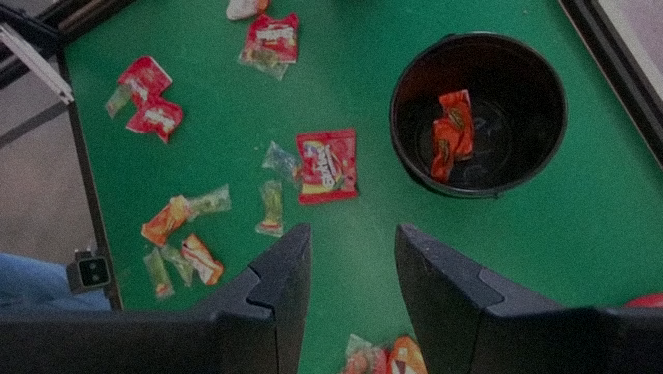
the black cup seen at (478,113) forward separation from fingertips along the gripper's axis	31 cm
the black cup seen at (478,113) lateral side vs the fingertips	right
